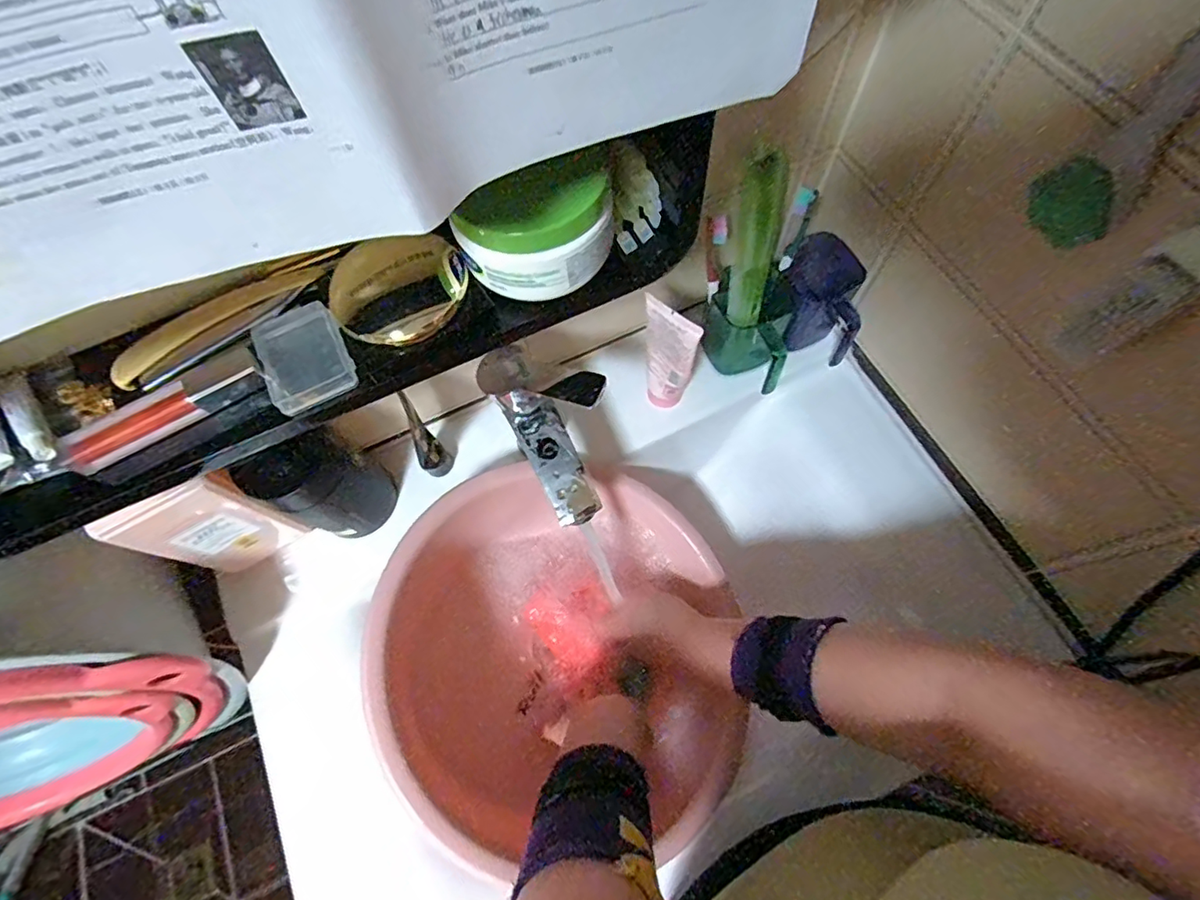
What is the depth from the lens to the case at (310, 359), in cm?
32.5
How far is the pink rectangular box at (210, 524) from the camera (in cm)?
48.3
